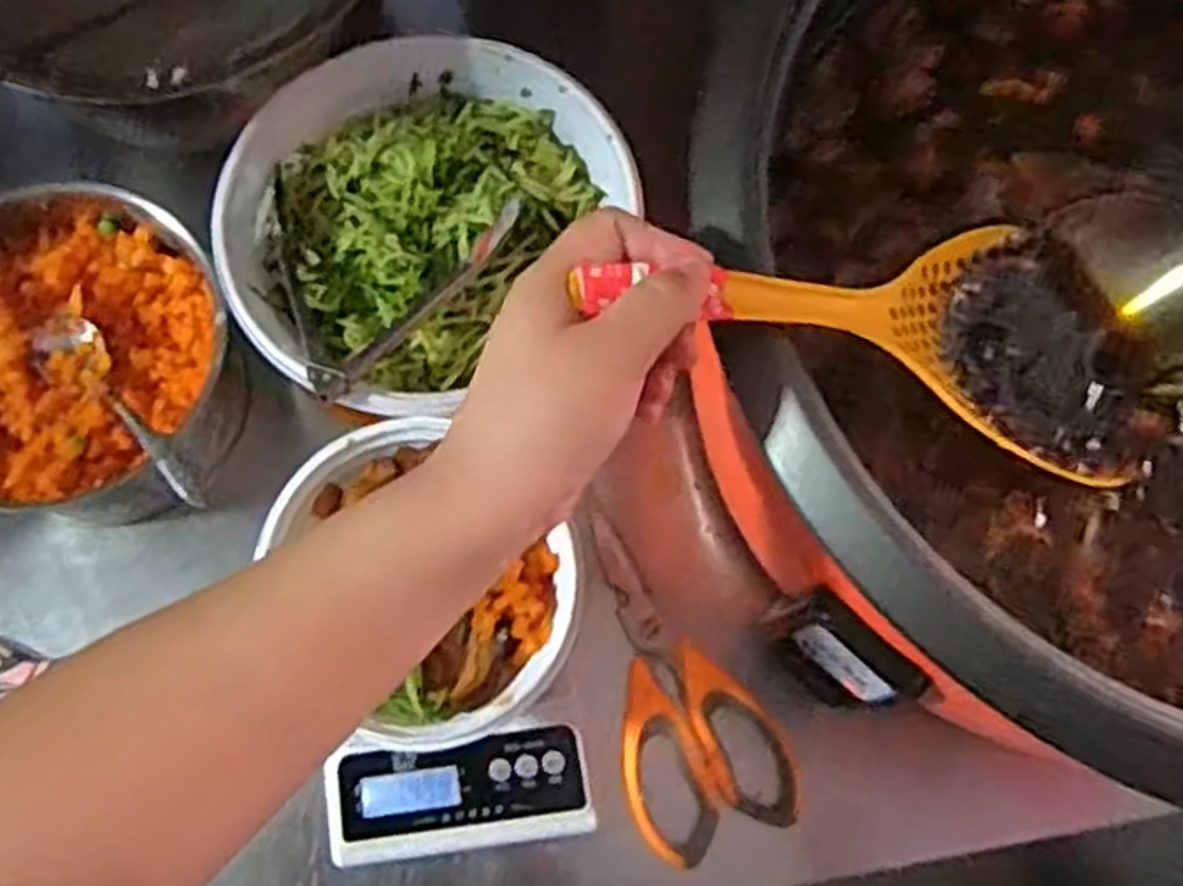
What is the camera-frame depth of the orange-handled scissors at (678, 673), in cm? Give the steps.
Edge pixels: (594, 504), (717, 833)
Physical size across the line of sight ≈ 20.5 cm
Size in the image = √((717 − 594)² + (833 − 504)²) = 351 px
Focal length ≈ 1070 px
Depth = focal length × physical size ÷ size in the image = 1070 × 20.5 ÷ 351 = 62.5 cm
